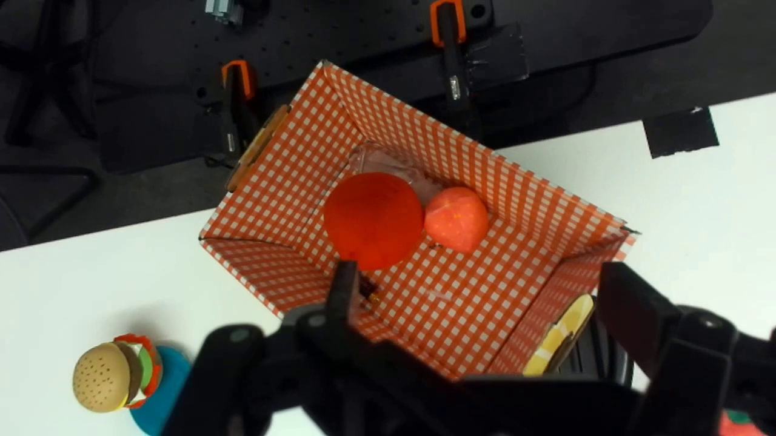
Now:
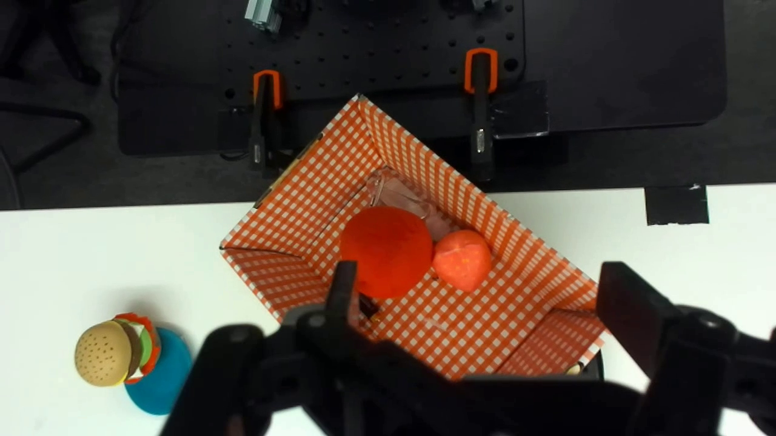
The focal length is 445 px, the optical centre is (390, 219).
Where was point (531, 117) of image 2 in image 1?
[509, 63]
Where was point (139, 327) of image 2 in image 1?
[137, 346]
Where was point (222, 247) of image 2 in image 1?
[201, 237]
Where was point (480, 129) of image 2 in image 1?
[453, 76]
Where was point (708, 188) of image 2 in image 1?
[711, 108]
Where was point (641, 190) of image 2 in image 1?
[639, 123]
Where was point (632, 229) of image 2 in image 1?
[636, 165]
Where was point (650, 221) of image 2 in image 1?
[654, 154]
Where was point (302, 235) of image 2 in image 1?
[288, 222]
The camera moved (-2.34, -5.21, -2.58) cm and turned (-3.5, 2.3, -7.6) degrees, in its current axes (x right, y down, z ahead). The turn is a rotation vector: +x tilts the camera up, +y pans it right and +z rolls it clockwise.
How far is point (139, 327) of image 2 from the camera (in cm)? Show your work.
In image 1: (137, 346)
Lens distortion: small
With the camera's turn undone = (137, 346) rotated by (3.5, -2.3, 7.6) degrees = (103, 284)
Parallax in y = 284 - 327 = -43 px
Pixels from centre = 284 - 219 = 65 px
Depth = (focal length × move down - pixels from centre × move ahead) / parallax = (445 × (-5.21) - 65 × (-2.58)) / (-43) = (-2318.45 - (-167.7)) / (-43) = -2150.75 / (-43) = 50.0 cm
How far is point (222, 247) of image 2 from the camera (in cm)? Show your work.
In image 1: (201, 237)
Lens distortion: small
With the camera's turn undone = (201, 237) rotated by (3.5, -2.3, 7.6) degrees = (180, 183)
Parallax in y = 183 - 247 = -64 px
Pixels from centre = 183 - 219 = -36 px
Depth = (focal length × move down - pixels from centre × move ahead) / parallax = (445 × (-5.21) - (-36) × (-2.58)) / (-64) = (-2318.45 - 92.88) / (-64) = -2411.33 / (-64) = 37.7 cm
